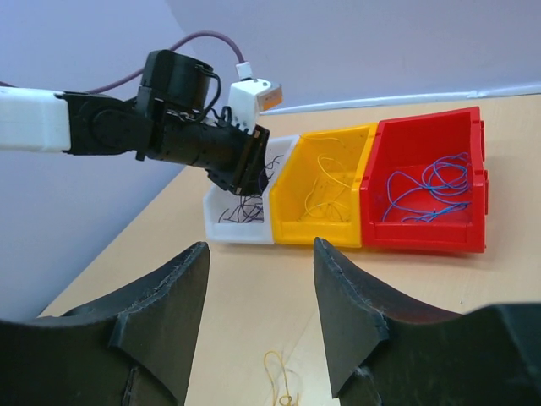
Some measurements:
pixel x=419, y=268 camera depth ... 36.1 centimeters
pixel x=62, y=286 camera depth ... 68.4 centimeters
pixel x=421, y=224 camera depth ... 34.3 centimeters
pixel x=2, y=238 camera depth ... 60.3 centimeters
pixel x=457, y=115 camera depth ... 40.1 centimeters
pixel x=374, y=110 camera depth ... 63.6 centimeters
